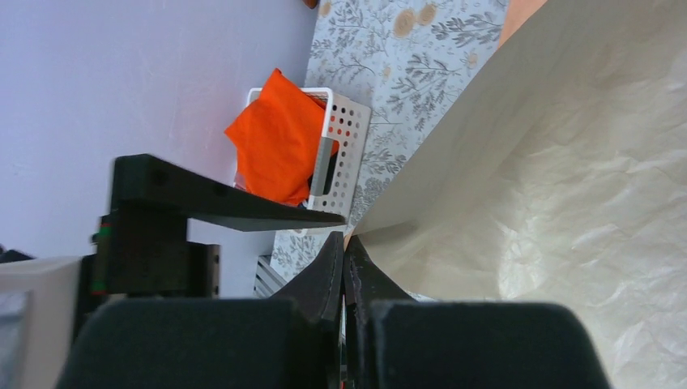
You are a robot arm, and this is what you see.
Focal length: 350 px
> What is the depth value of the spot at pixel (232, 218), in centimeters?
18.7 cm
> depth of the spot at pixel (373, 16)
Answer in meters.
0.531 m
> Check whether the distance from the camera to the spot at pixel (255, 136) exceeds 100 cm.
no
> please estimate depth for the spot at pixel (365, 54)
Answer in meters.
0.539 m
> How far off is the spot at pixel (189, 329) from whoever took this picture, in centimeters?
3.2 cm
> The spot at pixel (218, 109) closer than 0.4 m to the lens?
no
